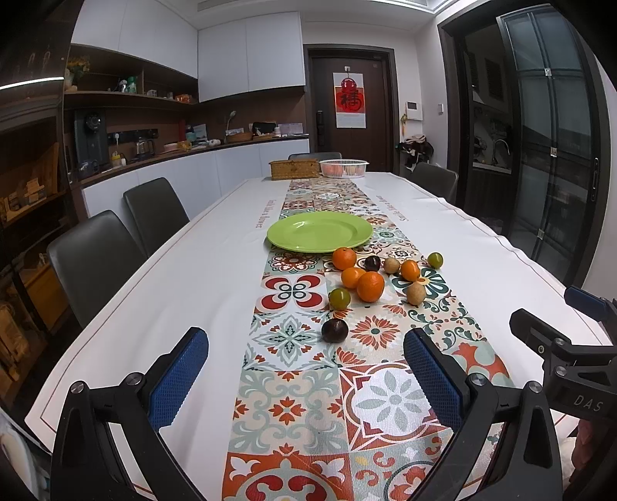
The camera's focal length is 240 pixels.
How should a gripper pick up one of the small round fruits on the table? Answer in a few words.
Gently, from both sides, without squeezing hard.

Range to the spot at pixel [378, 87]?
approximately 2029 millimeters

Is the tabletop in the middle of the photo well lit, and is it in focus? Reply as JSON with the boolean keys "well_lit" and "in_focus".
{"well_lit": true, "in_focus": true}

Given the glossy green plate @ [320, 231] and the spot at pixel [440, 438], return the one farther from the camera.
the glossy green plate @ [320, 231]

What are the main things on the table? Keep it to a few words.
Green plate, small round fruits, patterned runner, woven basket, see-through basket.

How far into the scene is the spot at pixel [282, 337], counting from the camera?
approximately 262 millimeters

